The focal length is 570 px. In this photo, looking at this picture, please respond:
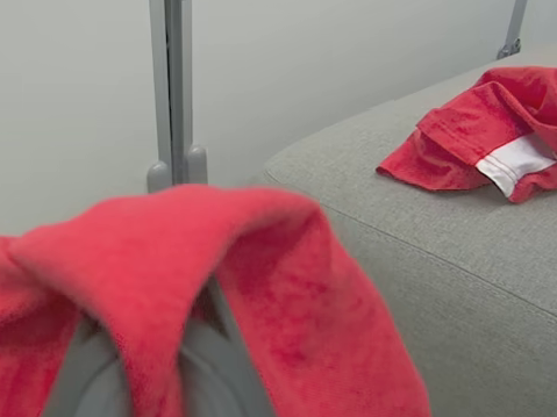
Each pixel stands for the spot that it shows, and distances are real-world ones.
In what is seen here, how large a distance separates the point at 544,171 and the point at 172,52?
499 millimetres

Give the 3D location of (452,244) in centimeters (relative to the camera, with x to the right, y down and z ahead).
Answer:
(14.1, 3.0, 50.1)

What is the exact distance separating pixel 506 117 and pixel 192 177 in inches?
19.66

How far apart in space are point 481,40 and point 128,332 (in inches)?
62.29

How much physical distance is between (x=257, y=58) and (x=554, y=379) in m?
0.655

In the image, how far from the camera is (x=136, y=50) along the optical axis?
2.435 feet

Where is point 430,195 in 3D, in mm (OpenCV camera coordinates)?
(135, -12, 546)

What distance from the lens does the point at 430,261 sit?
499mm

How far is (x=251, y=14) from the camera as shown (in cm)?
88.1

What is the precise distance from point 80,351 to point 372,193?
50.7 centimetres

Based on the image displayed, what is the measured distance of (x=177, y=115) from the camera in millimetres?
848

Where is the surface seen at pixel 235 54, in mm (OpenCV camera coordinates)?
(-66, -240, 886)

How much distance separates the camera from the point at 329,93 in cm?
111.7

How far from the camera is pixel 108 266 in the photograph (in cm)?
7.8

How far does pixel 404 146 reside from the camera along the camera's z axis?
58.9cm

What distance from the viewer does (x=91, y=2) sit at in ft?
2.178

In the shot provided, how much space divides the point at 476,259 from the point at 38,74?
0.505m

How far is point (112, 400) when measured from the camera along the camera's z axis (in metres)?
0.066
